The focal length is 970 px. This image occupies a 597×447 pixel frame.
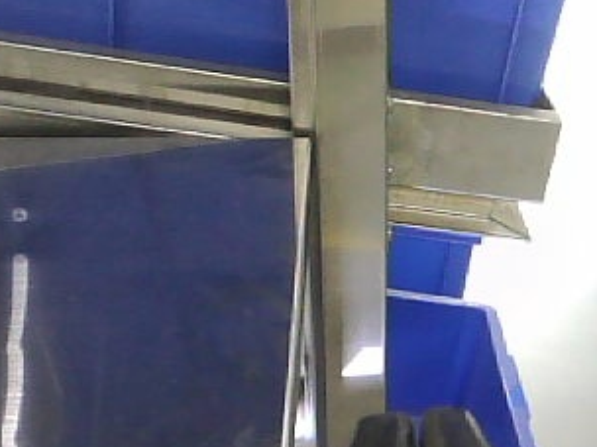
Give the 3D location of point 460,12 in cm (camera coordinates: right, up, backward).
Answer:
(12.1, 15.9, -72.6)

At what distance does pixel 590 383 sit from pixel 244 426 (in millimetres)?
1475

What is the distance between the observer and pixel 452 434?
0.353 feet

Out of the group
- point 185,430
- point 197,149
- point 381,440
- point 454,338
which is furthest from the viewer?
point 454,338

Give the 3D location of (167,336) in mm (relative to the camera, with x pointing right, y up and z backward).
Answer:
(-58, -51, -444)

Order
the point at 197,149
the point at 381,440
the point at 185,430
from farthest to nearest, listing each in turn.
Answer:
the point at 197,149, the point at 185,430, the point at 381,440

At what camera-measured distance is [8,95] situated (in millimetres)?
702

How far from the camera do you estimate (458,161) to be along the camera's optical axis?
2.389 ft

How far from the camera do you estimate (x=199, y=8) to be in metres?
0.73

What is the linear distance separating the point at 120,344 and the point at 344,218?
28.3 centimetres

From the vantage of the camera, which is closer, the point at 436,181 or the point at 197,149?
the point at 197,149

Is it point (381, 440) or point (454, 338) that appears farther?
point (454, 338)

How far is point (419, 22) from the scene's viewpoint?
0.73 m

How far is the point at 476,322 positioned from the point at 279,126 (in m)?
0.69

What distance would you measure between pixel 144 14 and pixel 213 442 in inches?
17.33

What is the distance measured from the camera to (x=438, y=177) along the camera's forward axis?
0.73 metres

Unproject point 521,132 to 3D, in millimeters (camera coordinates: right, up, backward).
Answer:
(166, 68, -714)

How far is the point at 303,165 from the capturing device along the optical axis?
0.62 meters

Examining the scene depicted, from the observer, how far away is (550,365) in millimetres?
1790

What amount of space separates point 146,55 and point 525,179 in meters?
0.29

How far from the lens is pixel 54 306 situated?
471 mm

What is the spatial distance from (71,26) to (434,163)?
28.6 centimetres
